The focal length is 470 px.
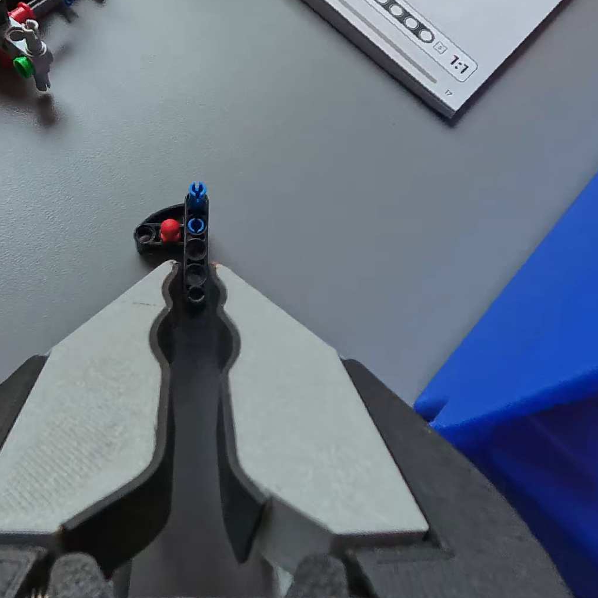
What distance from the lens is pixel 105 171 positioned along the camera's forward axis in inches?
6.10

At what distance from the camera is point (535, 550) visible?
0.07m

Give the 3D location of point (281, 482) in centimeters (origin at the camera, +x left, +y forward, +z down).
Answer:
(0.4, 7.1, 2.7)

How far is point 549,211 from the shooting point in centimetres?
21.5

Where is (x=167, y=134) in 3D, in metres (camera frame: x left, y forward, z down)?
(0.050, 0.167, -0.060)

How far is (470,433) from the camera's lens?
0.11m

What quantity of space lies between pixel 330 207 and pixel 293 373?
0.10 metres

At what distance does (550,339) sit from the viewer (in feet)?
0.37

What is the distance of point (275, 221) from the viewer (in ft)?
0.56

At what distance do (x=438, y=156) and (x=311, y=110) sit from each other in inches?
2.09

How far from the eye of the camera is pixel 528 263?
0.20 metres

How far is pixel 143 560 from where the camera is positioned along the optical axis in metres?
0.13

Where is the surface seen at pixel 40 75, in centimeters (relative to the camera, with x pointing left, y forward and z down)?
(8.8, 14.6, -7.6)

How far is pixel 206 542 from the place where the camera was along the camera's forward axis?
0.13 metres
